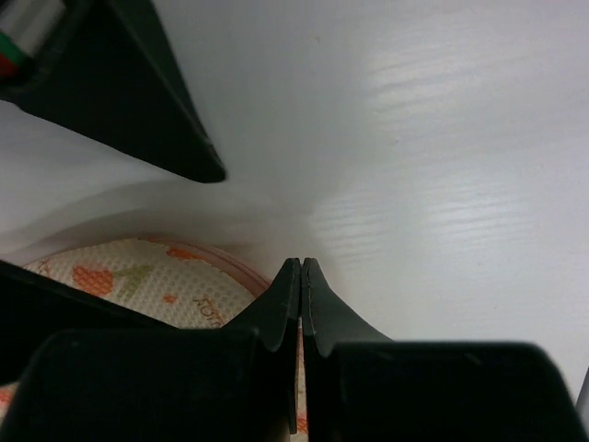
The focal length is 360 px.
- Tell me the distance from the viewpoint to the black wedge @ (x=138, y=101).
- 120 mm.
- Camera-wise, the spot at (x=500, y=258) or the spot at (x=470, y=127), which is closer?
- The spot at (x=470, y=127).
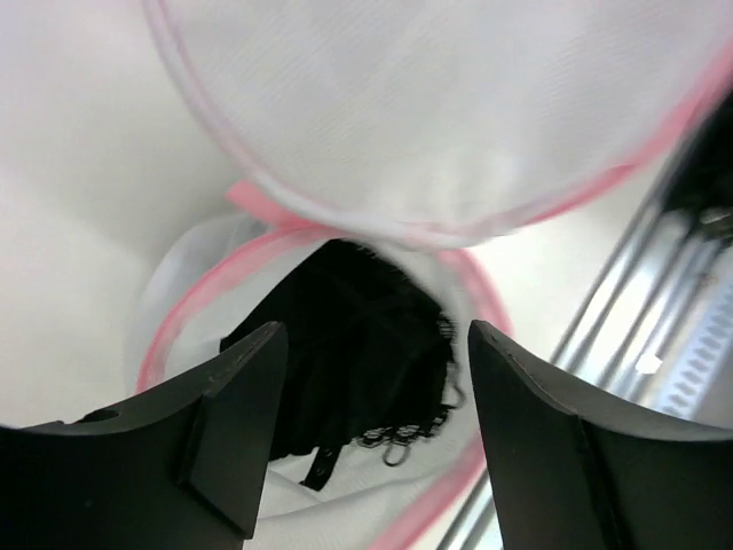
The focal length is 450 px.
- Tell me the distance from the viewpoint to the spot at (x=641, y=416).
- 72 mm.
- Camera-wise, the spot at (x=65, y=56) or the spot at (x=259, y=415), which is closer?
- The spot at (x=259, y=415).
